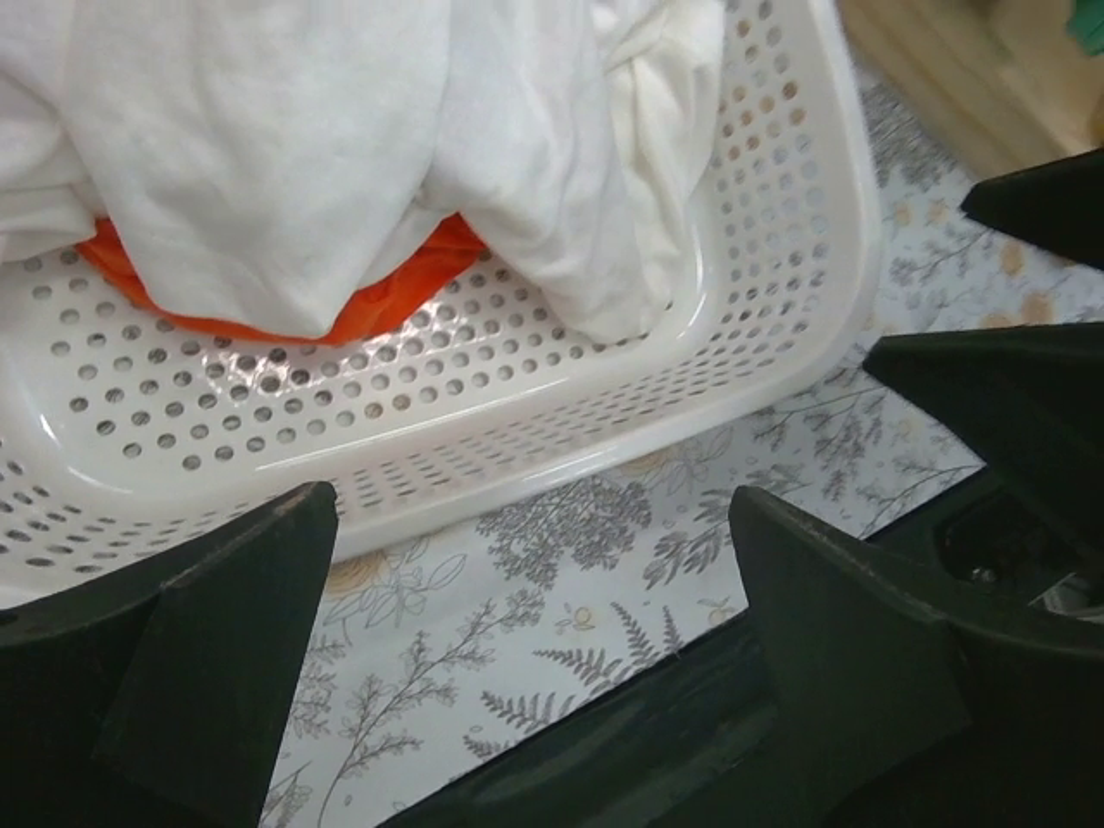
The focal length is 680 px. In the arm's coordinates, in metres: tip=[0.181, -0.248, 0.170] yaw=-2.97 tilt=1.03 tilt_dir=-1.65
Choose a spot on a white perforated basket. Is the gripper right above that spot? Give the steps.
White perforated basket: pixel (147, 432)
Where the gripper would land: (457, 497)
Gap right in the picture ≈ -0.098 m
Gap up in the picture ≈ 0.022 m
Picture right, in the arm's axes = (cos(yaw), sin(yaw)) = (cos(-2.97), sin(-2.97)) = (-0.985, -0.171)
Picture up, in the arm's axes = (-sin(yaw), cos(yaw)) = (0.171, -0.985)
Move = gap right × picture right + gap up × picture up = -0.098 × (-0.985, -0.171) + 0.022 × (0.171, -0.985) = (0.100, -0.005) m
Goal = tip + move = (0.181, -0.248) + (0.100, -0.005) = (0.281, -0.253) m
Length of the move = √(0.100² + (-0.005)²) = 0.100 m
Lined up (within 0.02 m)? 0.100 ≥ 0.02, so no
